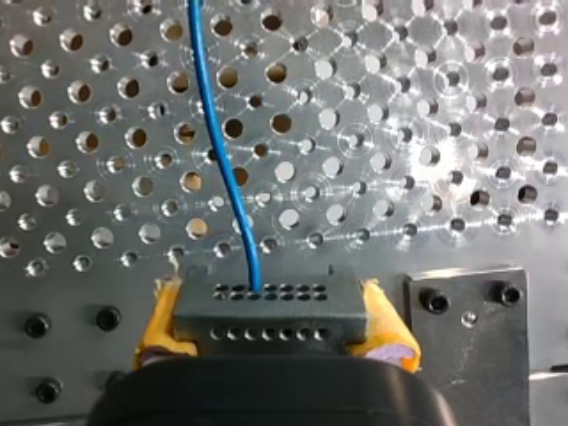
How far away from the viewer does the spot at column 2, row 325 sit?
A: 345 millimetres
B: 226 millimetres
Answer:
B
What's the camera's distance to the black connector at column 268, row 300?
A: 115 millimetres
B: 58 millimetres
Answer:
A
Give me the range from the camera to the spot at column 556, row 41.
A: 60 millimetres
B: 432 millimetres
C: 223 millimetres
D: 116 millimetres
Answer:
C
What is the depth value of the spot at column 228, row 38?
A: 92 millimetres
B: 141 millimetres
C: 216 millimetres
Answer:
C
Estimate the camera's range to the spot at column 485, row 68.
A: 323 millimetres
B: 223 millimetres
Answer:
B
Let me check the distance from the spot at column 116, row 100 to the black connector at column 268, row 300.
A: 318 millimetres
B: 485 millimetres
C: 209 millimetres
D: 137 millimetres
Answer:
D
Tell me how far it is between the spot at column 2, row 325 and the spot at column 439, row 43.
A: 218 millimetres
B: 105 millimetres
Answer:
A
